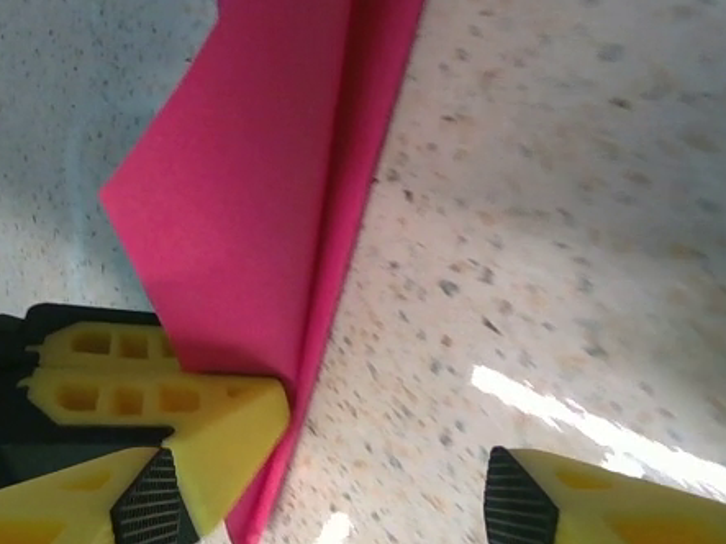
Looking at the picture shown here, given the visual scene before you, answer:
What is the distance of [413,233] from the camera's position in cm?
13.9

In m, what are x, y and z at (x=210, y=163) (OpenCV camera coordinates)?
(-0.031, -0.022, 0.129)

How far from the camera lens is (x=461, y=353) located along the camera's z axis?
136mm

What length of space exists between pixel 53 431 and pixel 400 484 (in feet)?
0.26

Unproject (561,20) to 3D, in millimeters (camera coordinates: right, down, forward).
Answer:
(33, -42, 108)

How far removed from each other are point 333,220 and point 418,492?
6.7cm

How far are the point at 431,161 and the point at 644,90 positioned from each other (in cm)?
4.3

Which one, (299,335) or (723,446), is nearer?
(723,446)

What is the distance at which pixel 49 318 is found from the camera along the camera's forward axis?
16.6cm

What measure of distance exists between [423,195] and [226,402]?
0.07 meters

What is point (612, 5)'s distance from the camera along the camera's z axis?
0.10 meters

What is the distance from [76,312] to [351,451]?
0.273 ft

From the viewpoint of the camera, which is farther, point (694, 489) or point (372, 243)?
point (372, 243)

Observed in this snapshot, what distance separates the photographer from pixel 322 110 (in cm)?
13.2

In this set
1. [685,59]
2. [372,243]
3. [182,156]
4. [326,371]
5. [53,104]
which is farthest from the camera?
[53,104]

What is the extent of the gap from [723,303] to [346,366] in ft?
0.29

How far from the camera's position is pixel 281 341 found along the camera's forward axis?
160 mm

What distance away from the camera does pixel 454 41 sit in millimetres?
122

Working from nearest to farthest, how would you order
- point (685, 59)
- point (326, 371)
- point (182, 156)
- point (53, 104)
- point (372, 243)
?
1. point (685, 59)
2. point (182, 156)
3. point (372, 243)
4. point (326, 371)
5. point (53, 104)

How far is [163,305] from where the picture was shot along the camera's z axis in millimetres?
146

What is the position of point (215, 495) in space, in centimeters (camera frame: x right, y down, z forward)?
(-3.6, 5.4, 15.5)

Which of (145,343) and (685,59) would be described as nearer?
(685,59)

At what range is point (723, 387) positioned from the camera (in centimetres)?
10.3
